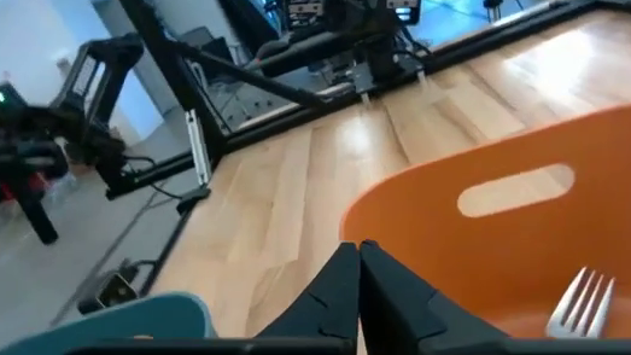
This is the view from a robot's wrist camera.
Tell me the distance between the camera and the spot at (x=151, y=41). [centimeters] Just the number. 69.9
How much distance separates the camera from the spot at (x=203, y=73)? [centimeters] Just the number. 76.8
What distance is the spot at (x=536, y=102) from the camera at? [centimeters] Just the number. 47.4
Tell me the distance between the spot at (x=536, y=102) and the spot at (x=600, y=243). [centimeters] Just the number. 31.4
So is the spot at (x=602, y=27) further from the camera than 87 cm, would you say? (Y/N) N.
